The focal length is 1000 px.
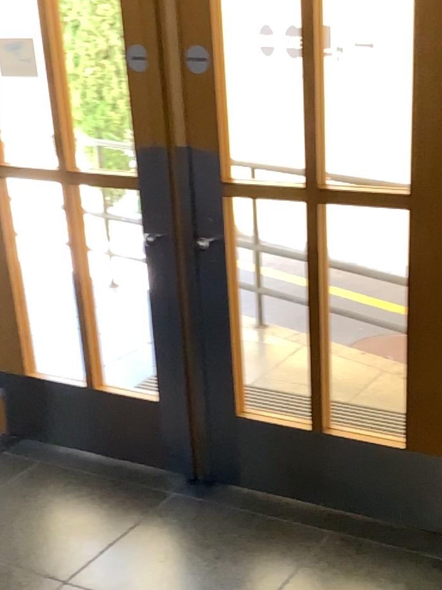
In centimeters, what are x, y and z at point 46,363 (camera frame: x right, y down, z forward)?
(-75, 29, 434)

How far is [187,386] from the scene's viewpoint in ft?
12.9

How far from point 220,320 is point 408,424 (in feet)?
2.66

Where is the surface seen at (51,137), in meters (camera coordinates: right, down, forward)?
(-0.64, -0.60, 3.92)

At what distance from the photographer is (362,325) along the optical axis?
3490 mm

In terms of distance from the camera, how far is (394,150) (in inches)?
128

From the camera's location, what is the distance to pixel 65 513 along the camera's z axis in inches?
151

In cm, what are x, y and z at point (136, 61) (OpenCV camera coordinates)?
(-29, -81, 359)

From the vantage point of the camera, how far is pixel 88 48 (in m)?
3.69

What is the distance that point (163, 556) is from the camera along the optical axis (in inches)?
138

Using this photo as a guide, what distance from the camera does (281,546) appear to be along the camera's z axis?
351 centimetres

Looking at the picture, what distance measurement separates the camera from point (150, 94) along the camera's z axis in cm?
360

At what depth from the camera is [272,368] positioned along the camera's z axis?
474 centimetres
